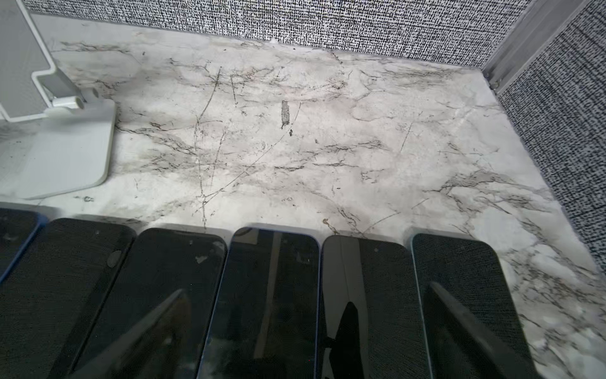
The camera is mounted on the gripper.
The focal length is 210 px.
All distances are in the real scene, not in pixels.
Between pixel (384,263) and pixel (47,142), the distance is 33 cm.
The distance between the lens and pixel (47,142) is 21 cm.
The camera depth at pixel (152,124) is 24 cm.
